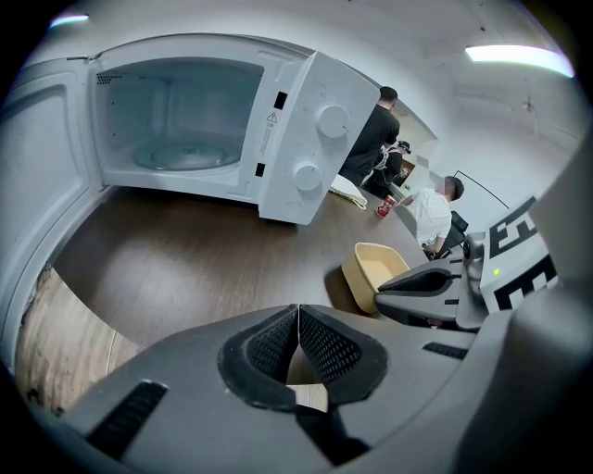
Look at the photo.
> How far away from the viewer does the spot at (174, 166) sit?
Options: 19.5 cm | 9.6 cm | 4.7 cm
19.5 cm
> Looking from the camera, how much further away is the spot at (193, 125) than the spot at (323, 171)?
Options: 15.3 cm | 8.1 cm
8.1 cm
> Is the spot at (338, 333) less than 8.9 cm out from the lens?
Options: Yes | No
Yes
